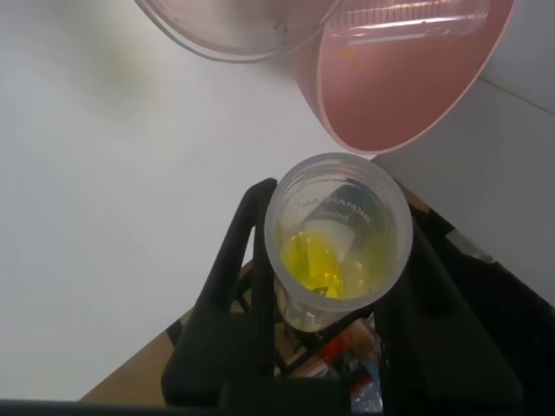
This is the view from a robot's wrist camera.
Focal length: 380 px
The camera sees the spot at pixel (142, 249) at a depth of 29.2 cm.
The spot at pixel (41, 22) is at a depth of 17.0 cm.
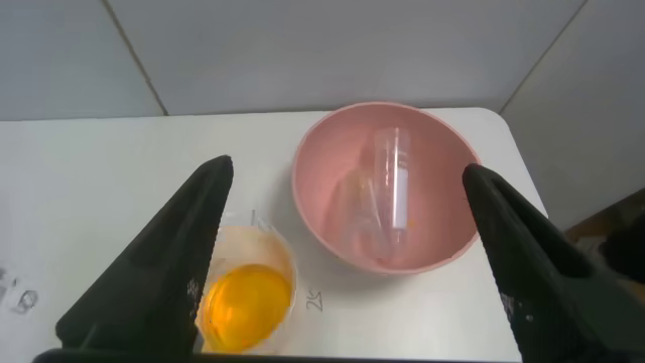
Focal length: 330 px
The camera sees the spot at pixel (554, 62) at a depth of 33.8 cm.
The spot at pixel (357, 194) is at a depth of 31.2 cm.
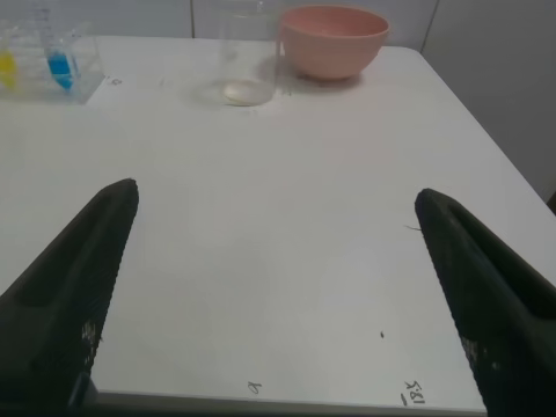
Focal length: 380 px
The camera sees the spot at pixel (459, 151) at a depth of 42.3 cm.
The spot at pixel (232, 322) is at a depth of 24.3 cm.
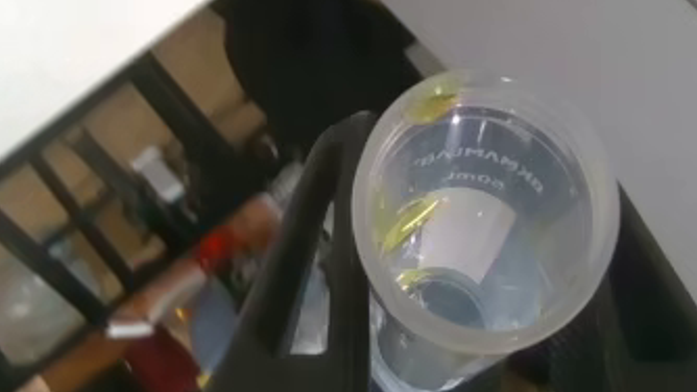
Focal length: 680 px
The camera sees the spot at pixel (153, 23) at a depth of 35.6 cm.
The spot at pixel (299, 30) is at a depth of 106.0 cm.
